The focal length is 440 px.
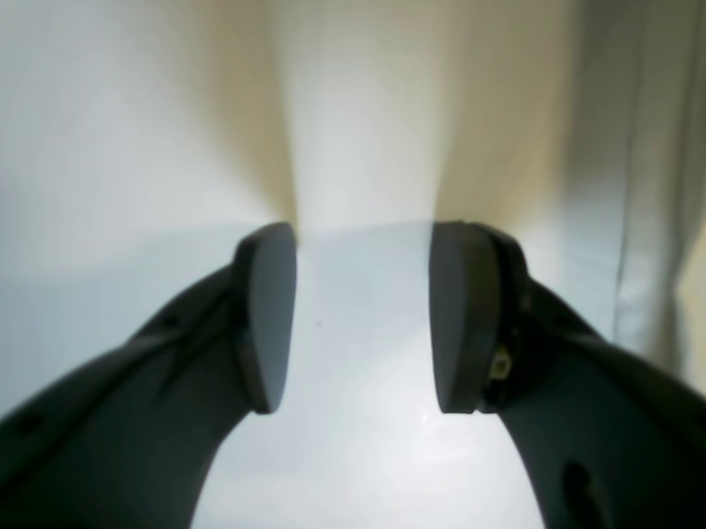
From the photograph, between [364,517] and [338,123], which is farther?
[364,517]

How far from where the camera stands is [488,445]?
130 millimetres

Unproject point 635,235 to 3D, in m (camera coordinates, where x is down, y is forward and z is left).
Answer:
(-0.007, 0.103, -0.068)

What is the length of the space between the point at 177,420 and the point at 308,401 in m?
0.067

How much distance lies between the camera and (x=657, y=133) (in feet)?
0.313

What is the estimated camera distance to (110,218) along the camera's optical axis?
0.437 ft

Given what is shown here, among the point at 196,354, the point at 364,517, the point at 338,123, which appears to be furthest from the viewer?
the point at 364,517

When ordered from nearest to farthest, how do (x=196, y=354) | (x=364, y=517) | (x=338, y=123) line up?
1. (x=196, y=354)
2. (x=338, y=123)
3. (x=364, y=517)

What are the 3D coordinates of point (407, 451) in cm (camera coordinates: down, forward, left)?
(5.9, 13.8, -1.7)

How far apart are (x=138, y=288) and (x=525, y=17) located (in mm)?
127

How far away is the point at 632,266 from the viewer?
0.105 m

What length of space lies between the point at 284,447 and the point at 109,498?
9.2 cm

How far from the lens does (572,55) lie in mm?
94

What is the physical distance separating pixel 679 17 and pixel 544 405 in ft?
0.273

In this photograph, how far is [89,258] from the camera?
0.139 m

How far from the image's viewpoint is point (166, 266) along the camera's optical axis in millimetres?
134

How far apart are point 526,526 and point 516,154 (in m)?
0.117

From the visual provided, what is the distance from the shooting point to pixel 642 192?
10.0 centimetres

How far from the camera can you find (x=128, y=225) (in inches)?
5.21

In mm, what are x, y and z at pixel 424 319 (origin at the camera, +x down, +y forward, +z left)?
(15, 122, -20)

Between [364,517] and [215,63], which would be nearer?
[215,63]

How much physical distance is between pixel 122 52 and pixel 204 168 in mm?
33

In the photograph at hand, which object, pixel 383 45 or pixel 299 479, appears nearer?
pixel 383 45
